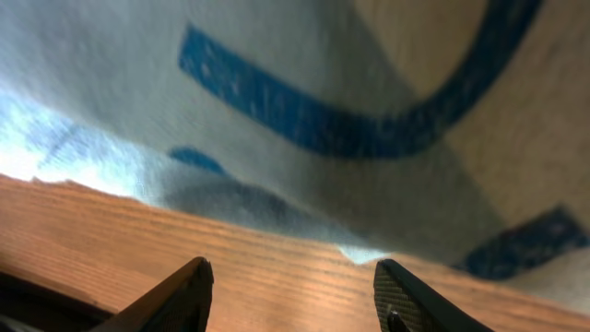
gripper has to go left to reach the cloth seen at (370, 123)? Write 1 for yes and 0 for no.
0
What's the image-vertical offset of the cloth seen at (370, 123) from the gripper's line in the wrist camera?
It's 1.7 in up.
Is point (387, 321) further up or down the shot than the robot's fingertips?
In the shot, point (387, 321) appears further down.
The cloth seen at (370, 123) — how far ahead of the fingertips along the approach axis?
Roughly 0.8 in ahead of the tips.
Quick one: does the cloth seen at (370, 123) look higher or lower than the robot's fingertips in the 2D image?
The cloth seen at (370, 123) is higher in the 2D image.
